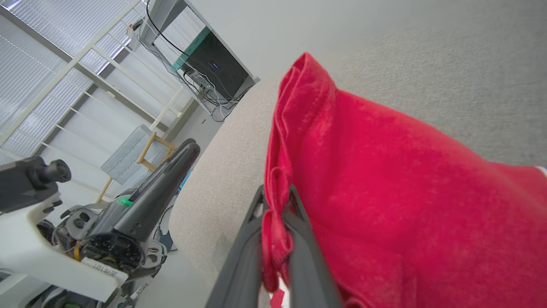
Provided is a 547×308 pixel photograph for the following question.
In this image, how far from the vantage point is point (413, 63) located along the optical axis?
0.25 meters

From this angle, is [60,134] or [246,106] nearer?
[246,106]

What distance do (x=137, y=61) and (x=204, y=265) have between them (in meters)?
2.97

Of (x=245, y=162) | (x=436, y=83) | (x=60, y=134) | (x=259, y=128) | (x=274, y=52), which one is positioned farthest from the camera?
(x=60, y=134)

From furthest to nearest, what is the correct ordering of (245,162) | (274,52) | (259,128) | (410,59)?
(274,52) → (259,128) → (245,162) → (410,59)

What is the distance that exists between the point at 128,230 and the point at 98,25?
313.1 cm

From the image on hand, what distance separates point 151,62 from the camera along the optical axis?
8.233ft

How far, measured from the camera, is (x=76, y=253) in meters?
0.14

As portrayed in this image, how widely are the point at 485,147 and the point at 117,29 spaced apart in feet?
10.58

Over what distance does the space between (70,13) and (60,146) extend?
1370 mm

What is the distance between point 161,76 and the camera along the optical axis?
2.60 meters

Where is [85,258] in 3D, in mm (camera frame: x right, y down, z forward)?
(-124, 57, 136)

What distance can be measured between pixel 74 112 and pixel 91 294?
3.00m

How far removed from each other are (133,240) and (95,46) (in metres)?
3.07

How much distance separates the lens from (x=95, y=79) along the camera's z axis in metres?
2.26

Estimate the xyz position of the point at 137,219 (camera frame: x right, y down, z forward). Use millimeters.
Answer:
(-96, 34, 149)

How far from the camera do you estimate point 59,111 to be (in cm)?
212.7

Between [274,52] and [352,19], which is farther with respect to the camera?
[274,52]

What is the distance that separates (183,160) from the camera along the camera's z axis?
0.545 ft

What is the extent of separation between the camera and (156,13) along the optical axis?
1191mm

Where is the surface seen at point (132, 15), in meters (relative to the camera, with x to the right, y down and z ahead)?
(-1.574, -1.758, 2.298)

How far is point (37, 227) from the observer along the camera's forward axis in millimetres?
139

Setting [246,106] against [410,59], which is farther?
[246,106]
